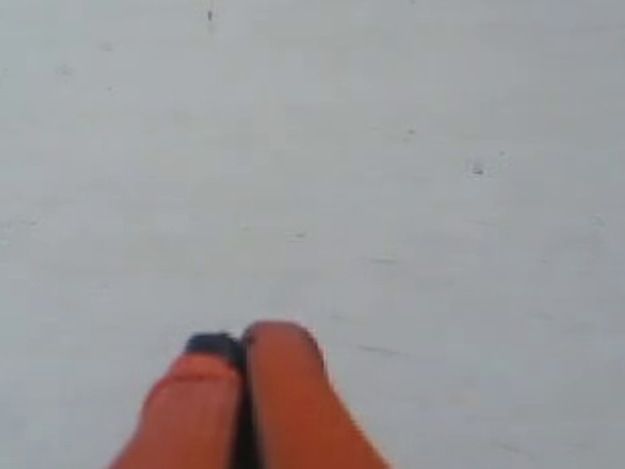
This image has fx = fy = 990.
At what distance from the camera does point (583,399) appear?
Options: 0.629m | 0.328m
0.328m
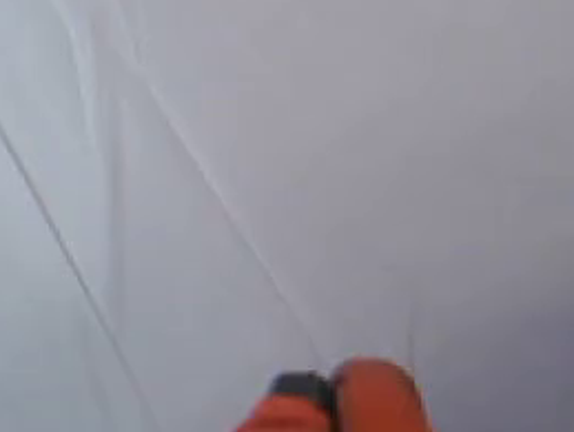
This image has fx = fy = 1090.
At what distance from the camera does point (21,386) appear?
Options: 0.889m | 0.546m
0.889m
